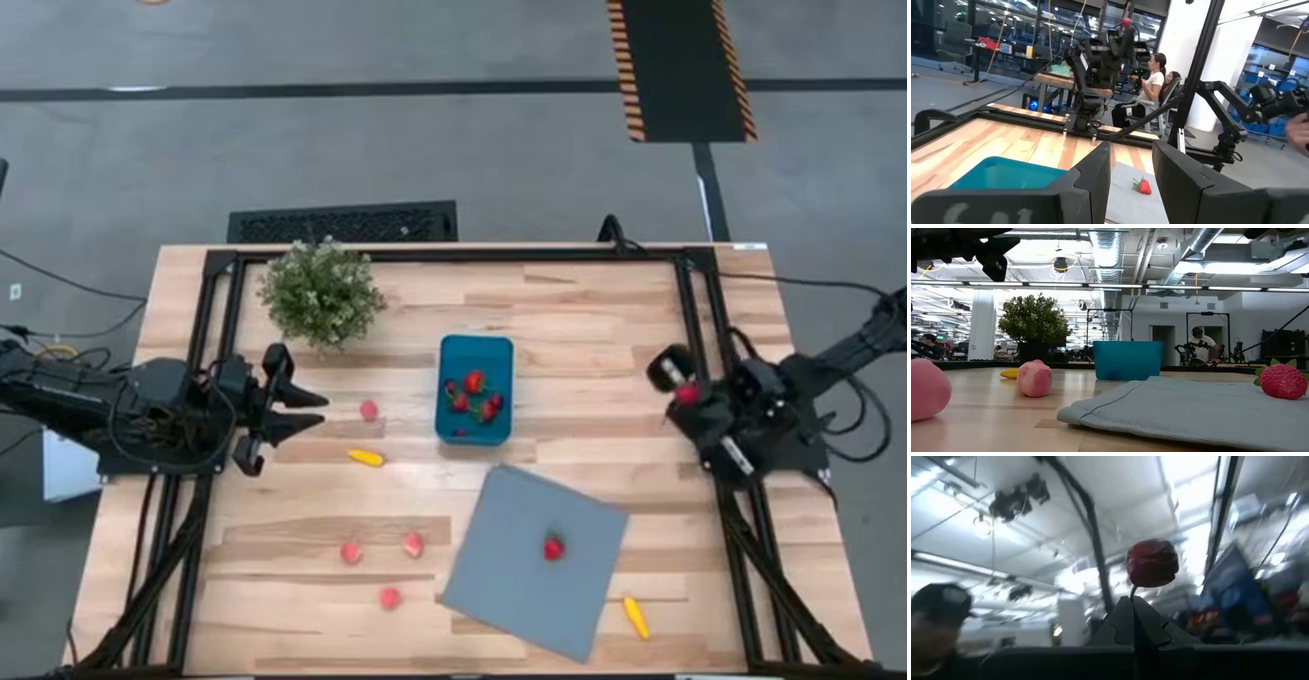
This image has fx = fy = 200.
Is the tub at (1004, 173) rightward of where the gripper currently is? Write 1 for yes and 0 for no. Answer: 0
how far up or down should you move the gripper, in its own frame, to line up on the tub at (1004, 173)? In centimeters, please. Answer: 18.9 cm down.
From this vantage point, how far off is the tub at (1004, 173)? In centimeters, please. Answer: 39.4 cm.
